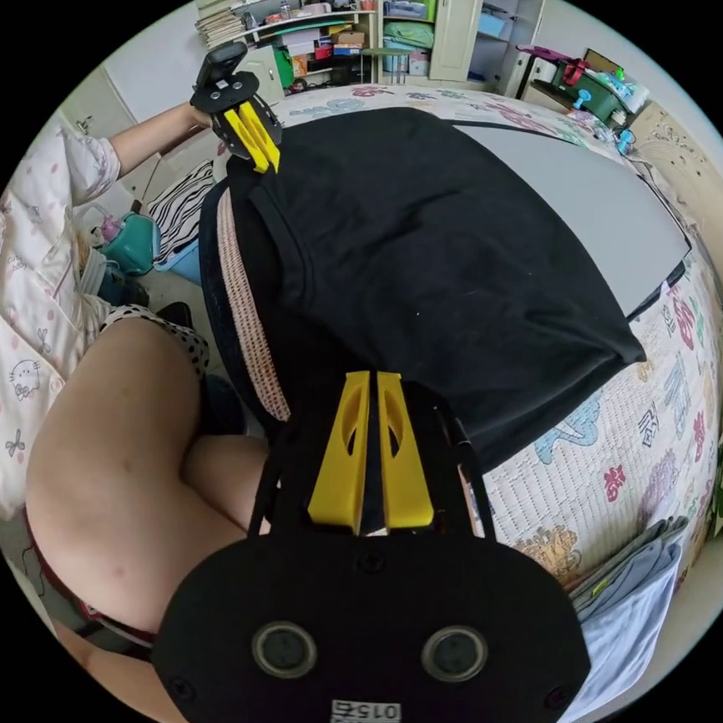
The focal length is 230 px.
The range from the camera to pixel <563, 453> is 348 millimetres.
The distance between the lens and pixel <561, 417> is 351 millimetres.
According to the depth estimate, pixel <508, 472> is 353 millimetres from the camera.
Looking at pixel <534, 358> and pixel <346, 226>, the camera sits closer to pixel <534, 358>.
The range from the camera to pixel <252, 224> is 452 millimetres.
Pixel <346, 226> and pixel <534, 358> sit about 425 millimetres from each other.
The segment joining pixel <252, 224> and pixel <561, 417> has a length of 764 millimetres.
